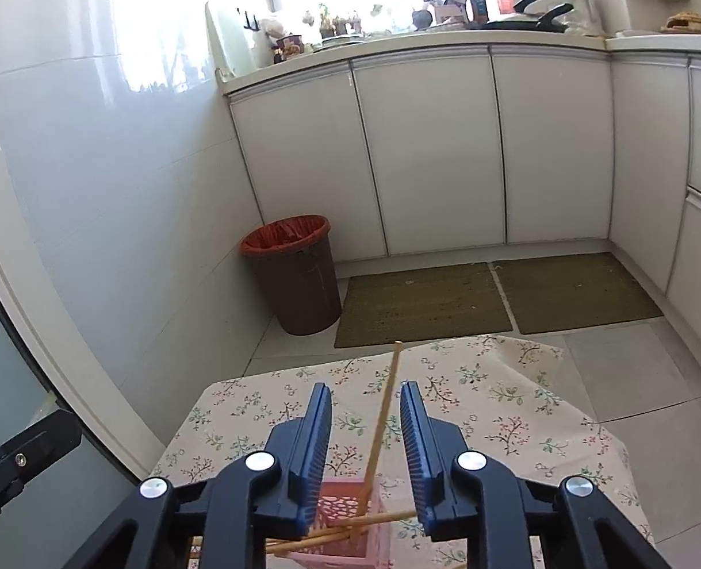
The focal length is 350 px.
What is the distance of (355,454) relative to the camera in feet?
1.260

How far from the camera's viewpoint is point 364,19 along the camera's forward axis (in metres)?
1.264

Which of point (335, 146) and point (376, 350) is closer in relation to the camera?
point (376, 350)

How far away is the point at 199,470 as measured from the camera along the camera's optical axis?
0.400 metres

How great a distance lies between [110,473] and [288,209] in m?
0.950

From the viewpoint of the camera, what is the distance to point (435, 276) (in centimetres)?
117.8

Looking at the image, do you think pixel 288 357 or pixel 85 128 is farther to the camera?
pixel 288 357

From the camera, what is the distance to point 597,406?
0.598 metres

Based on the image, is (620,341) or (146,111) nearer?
(146,111)

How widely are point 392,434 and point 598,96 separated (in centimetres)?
111.0

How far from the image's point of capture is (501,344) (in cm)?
50.0

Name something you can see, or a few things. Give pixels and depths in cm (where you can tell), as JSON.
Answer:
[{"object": "red liner", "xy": [286, 235]}, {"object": "pink perforated basket", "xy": [344, 509], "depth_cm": 26.3}]

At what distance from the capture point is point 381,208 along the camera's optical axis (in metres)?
1.111

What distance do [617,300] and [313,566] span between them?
41.90 inches

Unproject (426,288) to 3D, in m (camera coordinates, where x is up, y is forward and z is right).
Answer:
(-0.013, 1.123, 0.243)

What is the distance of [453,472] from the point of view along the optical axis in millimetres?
74

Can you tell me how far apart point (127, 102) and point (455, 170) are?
2.959 feet

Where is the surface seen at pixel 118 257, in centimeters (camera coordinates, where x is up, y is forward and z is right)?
(5.9, 56.9, -44.2)
